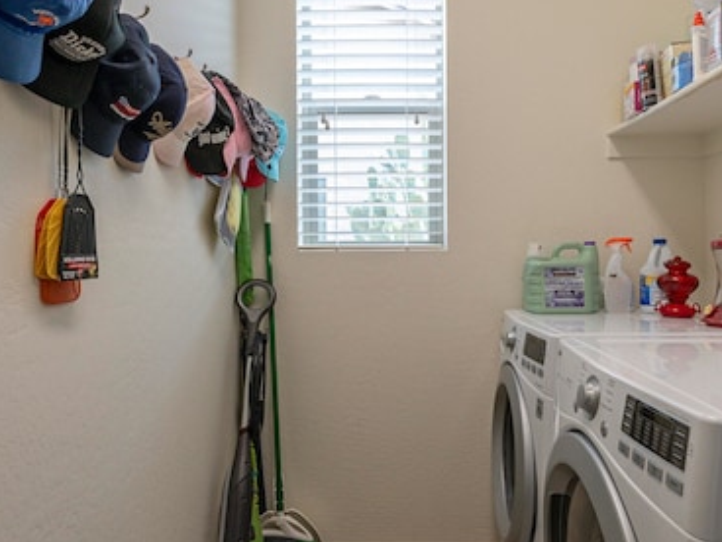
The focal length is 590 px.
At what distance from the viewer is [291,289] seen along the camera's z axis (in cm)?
223

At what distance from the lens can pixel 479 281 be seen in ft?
7.13

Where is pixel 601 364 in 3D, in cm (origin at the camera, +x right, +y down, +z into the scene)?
(44, 17, 105)

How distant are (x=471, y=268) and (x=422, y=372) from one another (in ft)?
1.41

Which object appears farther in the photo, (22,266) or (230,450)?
(230,450)

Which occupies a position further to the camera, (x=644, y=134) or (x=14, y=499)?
(x=644, y=134)

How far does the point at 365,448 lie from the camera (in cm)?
222

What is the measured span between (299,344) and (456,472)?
0.76 meters

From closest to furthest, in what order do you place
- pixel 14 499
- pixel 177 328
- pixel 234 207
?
pixel 14 499
pixel 177 328
pixel 234 207

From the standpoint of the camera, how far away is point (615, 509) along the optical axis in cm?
85

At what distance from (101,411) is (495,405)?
1.25m

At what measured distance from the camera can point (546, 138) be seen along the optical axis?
84.6 inches

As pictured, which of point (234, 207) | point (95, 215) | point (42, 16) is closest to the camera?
point (42, 16)

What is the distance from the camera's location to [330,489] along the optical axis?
2.23m

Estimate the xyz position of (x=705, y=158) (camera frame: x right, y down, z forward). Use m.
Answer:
(1.28, -0.42, 2.10)

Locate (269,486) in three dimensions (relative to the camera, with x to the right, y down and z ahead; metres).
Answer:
(-0.33, 0.80, 2.24)

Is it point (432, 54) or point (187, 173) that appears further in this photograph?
point (432, 54)

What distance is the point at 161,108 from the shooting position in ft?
3.98

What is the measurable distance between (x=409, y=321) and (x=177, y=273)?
922 millimetres

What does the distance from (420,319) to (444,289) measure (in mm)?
141

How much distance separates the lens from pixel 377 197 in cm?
223

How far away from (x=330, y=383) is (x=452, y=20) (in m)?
1.43

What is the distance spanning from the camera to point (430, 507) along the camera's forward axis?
2.21 meters
